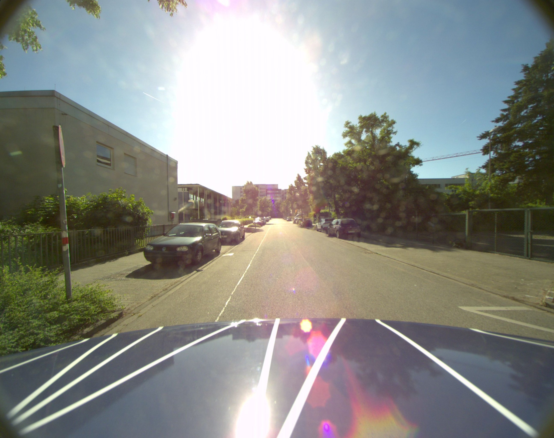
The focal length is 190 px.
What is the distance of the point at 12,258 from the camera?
4820 millimetres

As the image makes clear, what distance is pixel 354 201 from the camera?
63.7 feet

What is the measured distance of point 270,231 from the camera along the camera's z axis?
2268cm

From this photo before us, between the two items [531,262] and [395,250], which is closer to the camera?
[531,262]

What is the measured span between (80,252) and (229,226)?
8.20 metres

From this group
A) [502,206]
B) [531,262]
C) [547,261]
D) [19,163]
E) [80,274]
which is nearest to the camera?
[80,274]

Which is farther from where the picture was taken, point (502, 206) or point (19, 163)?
point (502, 206)

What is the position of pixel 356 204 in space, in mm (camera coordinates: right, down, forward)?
(8331, -1714, 20563)

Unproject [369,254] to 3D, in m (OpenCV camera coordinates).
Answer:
(4.35, 1.60, 9.28)

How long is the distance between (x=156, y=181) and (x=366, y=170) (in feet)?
65.8

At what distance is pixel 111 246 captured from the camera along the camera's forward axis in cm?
826

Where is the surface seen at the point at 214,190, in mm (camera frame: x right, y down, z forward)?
(-13087, -6303, 39746)

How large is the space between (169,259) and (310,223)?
27.3 metres

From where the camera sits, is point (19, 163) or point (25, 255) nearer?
point (25, 255)

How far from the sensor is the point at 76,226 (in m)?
8.65

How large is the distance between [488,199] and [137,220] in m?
31.2

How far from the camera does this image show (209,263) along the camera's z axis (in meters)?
7.70

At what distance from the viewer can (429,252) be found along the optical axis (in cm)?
893

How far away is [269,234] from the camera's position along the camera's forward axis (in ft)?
64.1

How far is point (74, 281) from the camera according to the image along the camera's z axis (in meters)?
5.35

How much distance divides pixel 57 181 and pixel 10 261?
693 centimetres

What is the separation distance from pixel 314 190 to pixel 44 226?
21.7 metres

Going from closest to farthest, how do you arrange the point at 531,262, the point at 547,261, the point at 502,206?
the point at 531,262, the point at 547,261, the point at 502,206
